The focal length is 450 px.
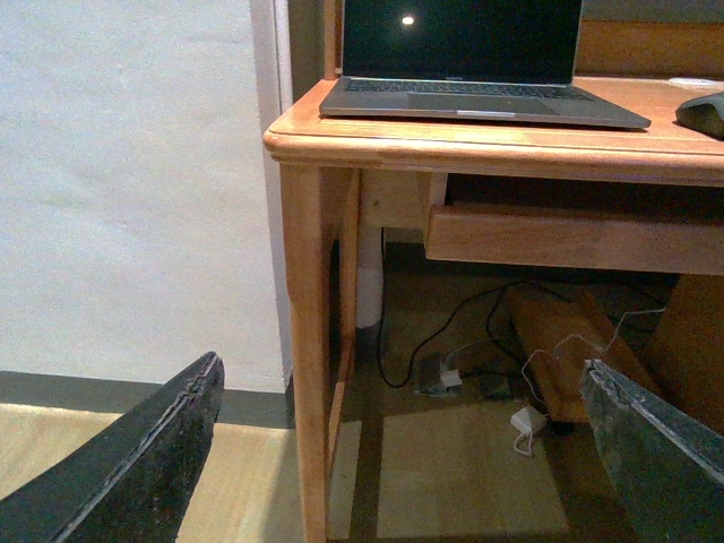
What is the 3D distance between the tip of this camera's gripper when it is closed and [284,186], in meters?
0.318

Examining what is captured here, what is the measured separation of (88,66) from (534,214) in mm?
631

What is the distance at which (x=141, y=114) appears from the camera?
65.9cm

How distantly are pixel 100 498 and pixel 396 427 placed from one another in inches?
39.31

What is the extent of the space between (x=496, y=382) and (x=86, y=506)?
1162 mm

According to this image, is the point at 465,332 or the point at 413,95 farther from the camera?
the point at 465,332

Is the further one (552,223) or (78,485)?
(552,223)

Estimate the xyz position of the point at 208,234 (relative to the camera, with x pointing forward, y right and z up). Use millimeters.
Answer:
(759, -257, 73)

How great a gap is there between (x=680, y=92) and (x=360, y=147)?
0.547 m

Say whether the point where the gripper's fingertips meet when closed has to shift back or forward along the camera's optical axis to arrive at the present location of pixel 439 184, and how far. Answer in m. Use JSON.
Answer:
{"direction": "forward", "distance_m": 0.285}

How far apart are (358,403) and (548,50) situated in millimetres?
802

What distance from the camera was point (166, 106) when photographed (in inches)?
25.69

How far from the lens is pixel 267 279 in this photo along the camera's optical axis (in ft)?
2.634

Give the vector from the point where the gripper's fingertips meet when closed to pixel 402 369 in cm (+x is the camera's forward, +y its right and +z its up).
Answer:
(105.9, 9.5, -21.3)

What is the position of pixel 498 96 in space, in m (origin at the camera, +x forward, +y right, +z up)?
(0.480, 0.146, 0.194)

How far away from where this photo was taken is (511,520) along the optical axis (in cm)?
83.2

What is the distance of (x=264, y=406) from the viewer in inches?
38.16

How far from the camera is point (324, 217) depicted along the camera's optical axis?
42.8 cm

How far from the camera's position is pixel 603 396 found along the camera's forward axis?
0.307 feet

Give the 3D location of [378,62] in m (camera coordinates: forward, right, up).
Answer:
(0.572, 0.021, 0.274)

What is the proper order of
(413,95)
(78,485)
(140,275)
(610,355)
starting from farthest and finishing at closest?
(610,355)
(140,275)
(413,95)
(78,485)

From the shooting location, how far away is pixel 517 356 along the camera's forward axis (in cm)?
121.7

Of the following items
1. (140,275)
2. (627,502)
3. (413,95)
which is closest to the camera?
(627,502)

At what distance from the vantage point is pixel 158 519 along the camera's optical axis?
0.076 m

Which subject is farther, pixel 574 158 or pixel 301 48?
pixel 301 48

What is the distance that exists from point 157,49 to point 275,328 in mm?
493

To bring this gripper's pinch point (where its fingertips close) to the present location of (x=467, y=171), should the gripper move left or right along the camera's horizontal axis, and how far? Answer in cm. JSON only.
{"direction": "right", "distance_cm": 7.7}
